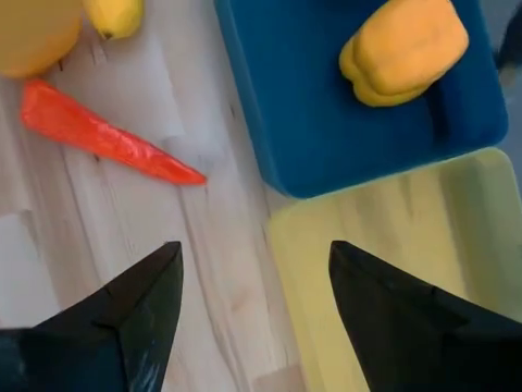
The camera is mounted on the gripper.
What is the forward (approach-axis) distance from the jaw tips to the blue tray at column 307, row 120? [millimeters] 217 mm.
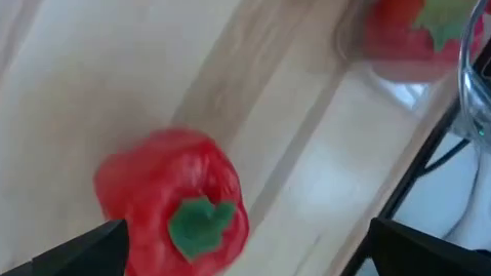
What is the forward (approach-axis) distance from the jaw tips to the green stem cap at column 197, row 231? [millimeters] 37 mm.
